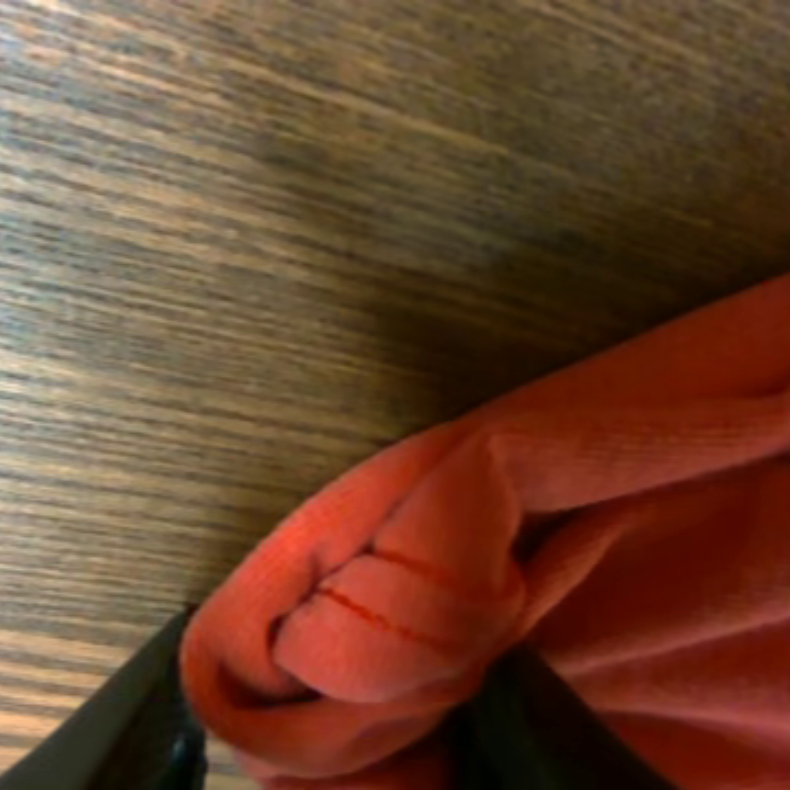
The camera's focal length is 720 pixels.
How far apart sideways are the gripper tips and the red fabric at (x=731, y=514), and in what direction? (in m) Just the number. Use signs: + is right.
+0.05
